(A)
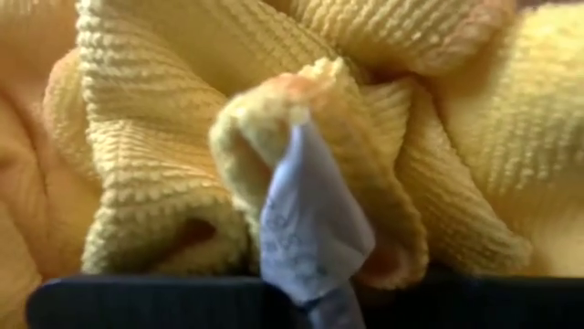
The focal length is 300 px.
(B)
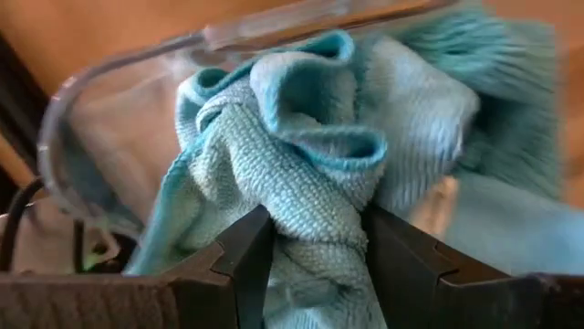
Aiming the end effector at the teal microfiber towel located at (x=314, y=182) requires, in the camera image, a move up.
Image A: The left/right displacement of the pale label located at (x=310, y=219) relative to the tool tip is 0.7cm to the left.
